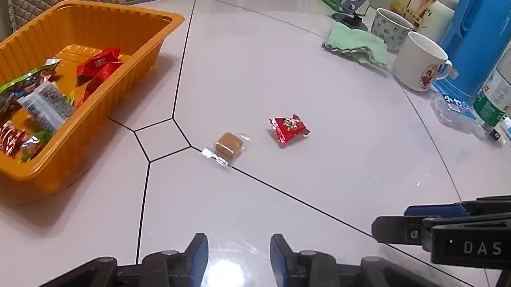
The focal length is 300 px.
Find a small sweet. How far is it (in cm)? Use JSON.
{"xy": [286, 128], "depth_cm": 30.8}
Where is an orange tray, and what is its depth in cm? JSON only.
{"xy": [71, 32], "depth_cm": 35.6}
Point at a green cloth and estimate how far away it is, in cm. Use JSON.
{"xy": [360, 46], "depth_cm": 44.3}
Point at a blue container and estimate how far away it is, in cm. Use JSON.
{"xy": [474, 42], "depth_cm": 37.8}
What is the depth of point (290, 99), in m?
0.364
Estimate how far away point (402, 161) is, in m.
0.334
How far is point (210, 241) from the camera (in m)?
0.235
